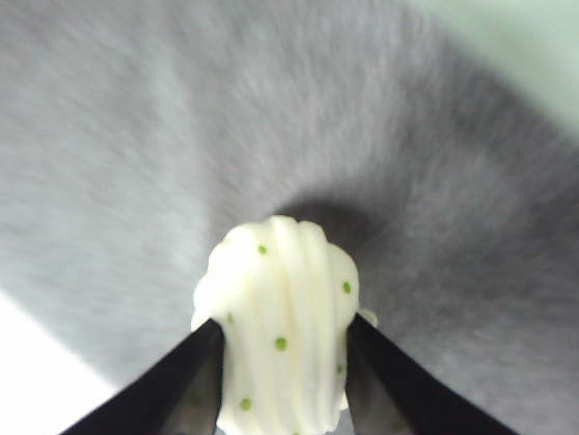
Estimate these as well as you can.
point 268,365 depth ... 10.4 centimeters
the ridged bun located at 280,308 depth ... 10.6 centimeters
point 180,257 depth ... 14.6 centimeters
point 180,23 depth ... 13.5 centimeters
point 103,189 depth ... 14.6 centimeters
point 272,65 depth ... 13.3 centimeters
